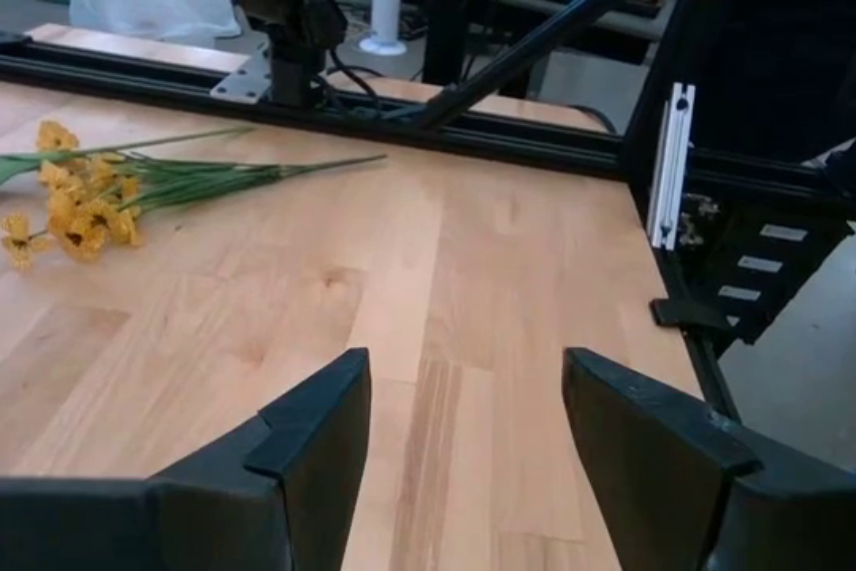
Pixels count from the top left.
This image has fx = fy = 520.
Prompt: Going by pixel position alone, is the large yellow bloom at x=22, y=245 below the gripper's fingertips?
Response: No.

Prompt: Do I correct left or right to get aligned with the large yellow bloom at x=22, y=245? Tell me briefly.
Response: Easy: left.

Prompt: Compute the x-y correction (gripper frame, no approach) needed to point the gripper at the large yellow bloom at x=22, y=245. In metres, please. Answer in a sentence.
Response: Move 0.286 m left and 0.035 m down.

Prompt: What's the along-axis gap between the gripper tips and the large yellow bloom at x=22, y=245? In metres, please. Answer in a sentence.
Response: I'd say 0.245 m.

